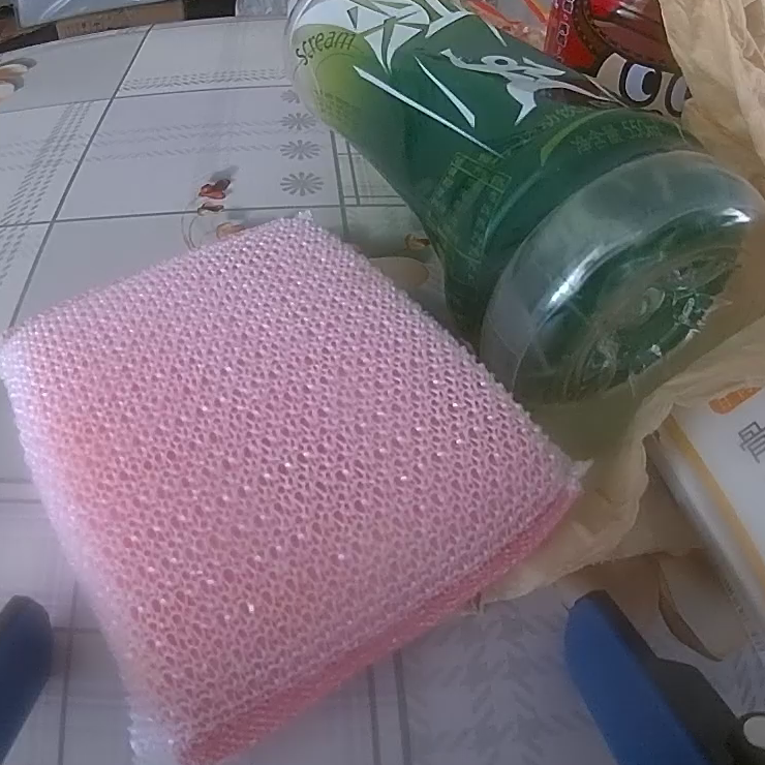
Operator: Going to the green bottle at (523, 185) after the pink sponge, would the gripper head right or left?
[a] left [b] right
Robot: [b] right
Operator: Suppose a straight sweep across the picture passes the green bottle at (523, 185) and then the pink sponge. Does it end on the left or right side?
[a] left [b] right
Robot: [a] left
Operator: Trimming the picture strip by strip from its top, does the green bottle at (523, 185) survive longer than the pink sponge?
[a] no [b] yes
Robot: [a] no
